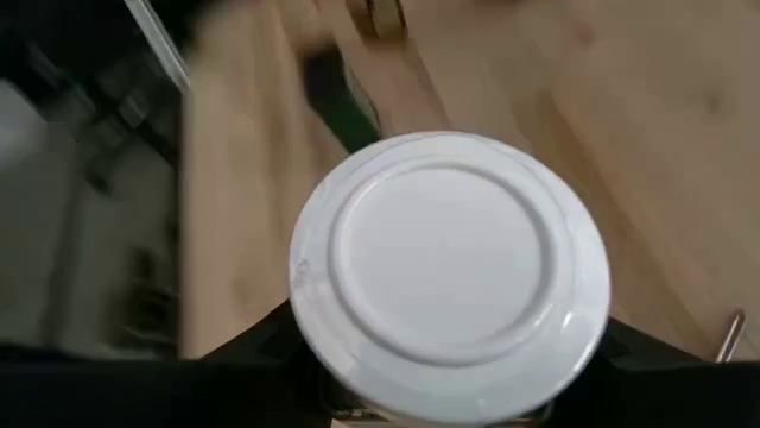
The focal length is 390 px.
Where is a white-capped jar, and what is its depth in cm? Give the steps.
Location: (451, 279)
Opposite edges: (289, 278), (609, 278)
Size in the image = 609 - 289 = 320 px
Real size: about 5.6 cm
Depth = focal length * real size / size in the image = 390 * 5.6 / 320 = 6.8 cm
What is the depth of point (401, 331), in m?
0.060
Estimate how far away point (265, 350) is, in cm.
6.1
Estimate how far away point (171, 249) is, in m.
0.374
